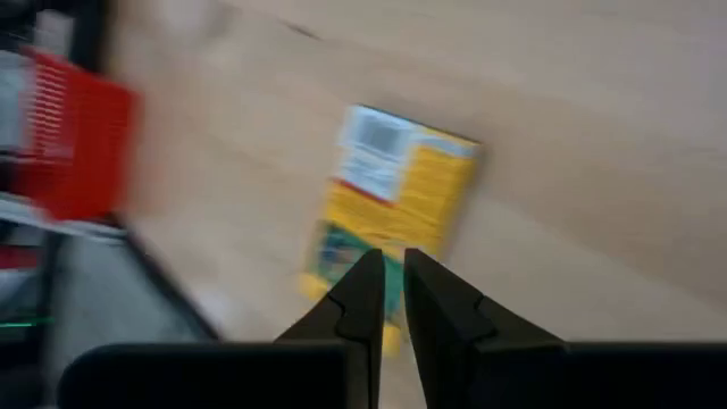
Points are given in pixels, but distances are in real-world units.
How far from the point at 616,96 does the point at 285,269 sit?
19.8 cm

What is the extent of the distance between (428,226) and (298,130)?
0.359ft

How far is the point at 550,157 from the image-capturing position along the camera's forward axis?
0.498 feet

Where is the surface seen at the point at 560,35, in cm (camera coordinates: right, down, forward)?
(8.1, -6.8, 14.9)

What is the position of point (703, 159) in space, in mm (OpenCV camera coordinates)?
(117, -15, 125)

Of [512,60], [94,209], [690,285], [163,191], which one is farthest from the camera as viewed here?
[94,209]

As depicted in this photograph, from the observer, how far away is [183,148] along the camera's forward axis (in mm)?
308

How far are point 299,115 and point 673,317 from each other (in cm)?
20.5

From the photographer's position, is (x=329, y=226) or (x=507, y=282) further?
(x=329, y=226)

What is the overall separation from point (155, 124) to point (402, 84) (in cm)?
25.4

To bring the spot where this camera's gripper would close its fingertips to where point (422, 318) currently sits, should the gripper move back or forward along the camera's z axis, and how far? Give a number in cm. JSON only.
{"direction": "back", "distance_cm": 2.3}

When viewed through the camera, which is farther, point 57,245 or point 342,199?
point 57,245

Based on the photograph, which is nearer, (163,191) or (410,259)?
(410,259)

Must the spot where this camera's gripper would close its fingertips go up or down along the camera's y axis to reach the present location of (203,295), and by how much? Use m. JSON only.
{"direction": "down", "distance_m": 0.057}

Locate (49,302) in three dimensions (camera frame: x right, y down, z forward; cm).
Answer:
(-41.5, 13.4, 48.6)

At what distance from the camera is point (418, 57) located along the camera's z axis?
0.185 meters

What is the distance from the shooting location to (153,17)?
1.090 ft

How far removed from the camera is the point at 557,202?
0.494 feet

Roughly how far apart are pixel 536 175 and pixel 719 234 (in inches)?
2.39

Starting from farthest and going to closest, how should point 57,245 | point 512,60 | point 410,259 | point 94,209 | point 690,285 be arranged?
1. point 57,245
2. point 94,209
3. point 512,60
4. point 690,285
5. point 410,259

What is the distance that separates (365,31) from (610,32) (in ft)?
0.381

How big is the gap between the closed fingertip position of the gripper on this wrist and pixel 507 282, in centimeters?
7.8

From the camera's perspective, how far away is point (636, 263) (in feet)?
0.446

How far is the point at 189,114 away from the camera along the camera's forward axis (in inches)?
11.90

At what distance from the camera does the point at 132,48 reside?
0.356m

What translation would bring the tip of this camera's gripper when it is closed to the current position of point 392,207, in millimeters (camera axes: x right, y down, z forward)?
(4, -16, 73)

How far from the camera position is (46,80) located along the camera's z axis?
36.1cm
